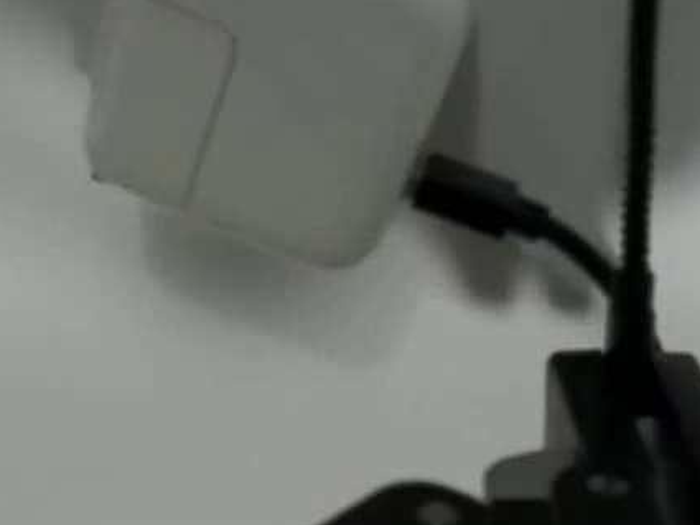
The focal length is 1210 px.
Please estimate how far the spot at [106, 410] lies from the spot at [534, 165]. Measure in centimetres. Reply in plain English. Close to 8.7 cm.
At what distance from the camera does the spot at [534, 165] appear, in centimetres? Reply in plain English. Depth: 18.9 cm.
Determine the distance from the spot at [221, 181] to the spot at [257, 84]. Measure in centimetres. Reply in plain English. Somewhere around 1.5 cm.
